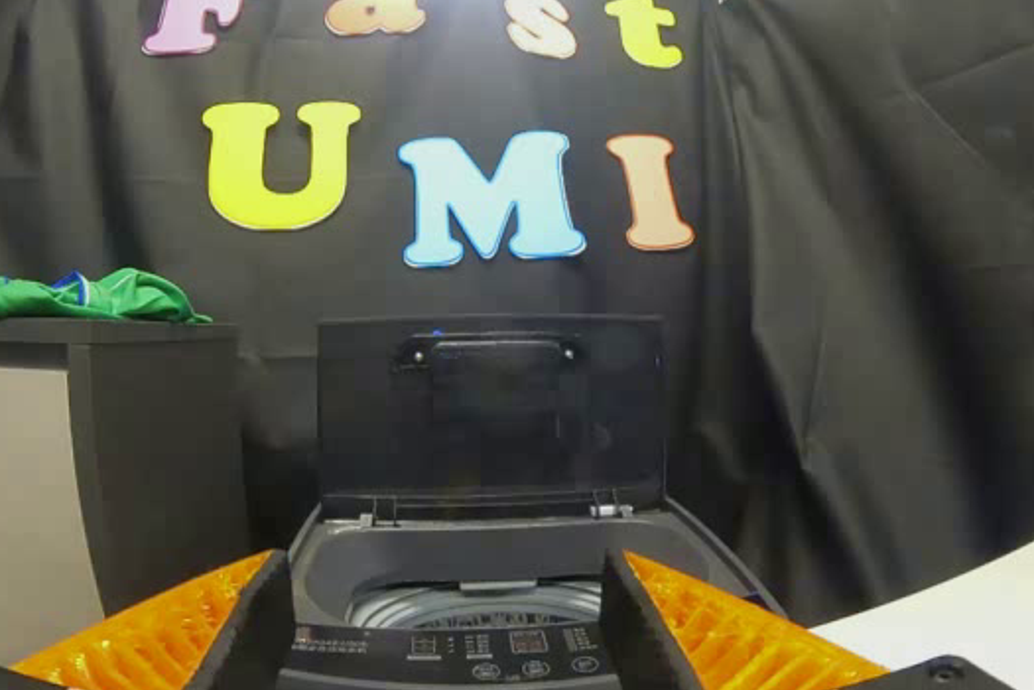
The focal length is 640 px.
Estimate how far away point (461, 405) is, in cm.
62.9
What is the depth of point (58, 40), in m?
1.082
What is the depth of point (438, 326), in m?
0.636
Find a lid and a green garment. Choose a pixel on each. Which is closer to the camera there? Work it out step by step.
Lid: at (489, 411), depth ~ 62.9 cm
Green garment: at (60, 302), depth ~ 33.5 cm
Compare the depths: 33.5 < 62.9
Closer to the camera: green garment
